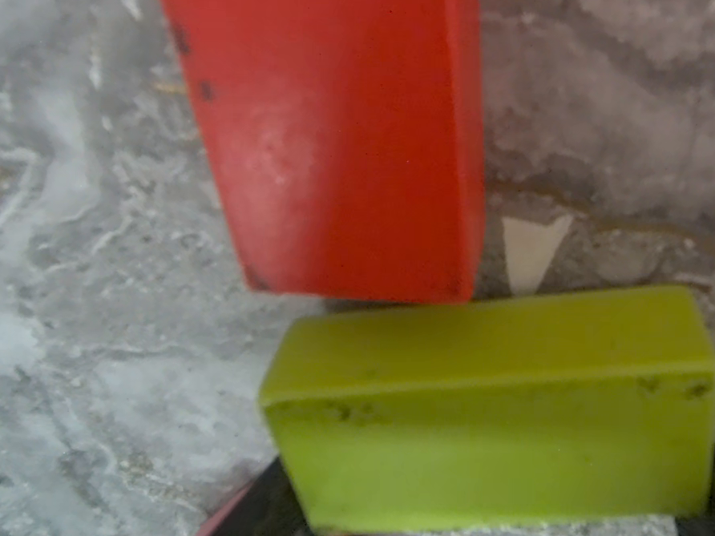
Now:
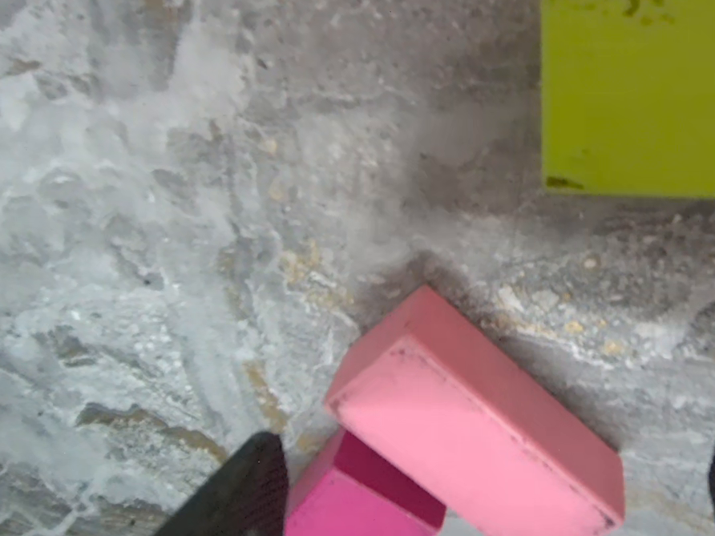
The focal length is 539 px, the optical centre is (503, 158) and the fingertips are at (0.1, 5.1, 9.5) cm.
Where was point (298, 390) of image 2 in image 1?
out of view
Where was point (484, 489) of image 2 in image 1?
out of view
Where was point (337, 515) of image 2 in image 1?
out of view
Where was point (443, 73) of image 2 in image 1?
[219, 332]
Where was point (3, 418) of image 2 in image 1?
out of view
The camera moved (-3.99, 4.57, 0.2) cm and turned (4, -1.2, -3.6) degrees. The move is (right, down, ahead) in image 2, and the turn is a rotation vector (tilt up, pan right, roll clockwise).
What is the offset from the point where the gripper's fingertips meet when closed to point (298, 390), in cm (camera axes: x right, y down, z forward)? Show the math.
Same point in image 1: out of view, so can't triangulate
Depth by eye ≈ 12.9 cm
Right of the camera ≈ -4.9 cm
Down from the camera ≈ 5.2 cm
Offset = (right, down, depth) − fingertips = (-4.9, 5.2, 12.9) − (0.1, 5.1, 9.5) = (-5.0, 0.1, 3.4) cm
Would closing now pinch that exact spot? no
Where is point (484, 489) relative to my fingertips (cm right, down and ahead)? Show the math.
Same point in image 1: out of view, so can't triangulate
Depth by eye ≈ 11.1 cm
Right of the camera ≈ -0.4 cm
Down from the camera ≈ 6.4 cm
Offset = (right, down, depth) − fingertips = (-0.4, 6.4, 11.1) − (0.1, 5.1, 9.5) = (-0.5, 1.3, 1.6) cm
Would closing now pinch that exact spot? no
